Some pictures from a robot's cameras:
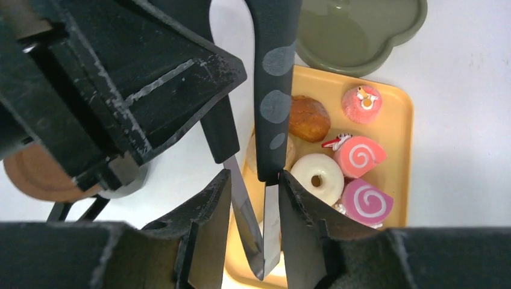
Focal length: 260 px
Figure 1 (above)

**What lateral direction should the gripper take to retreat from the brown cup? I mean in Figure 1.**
right

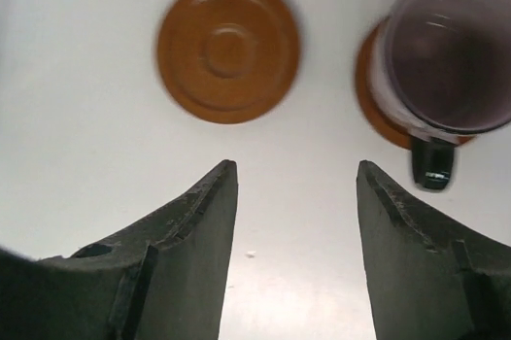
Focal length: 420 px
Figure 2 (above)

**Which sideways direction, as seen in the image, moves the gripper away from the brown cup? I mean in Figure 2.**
left

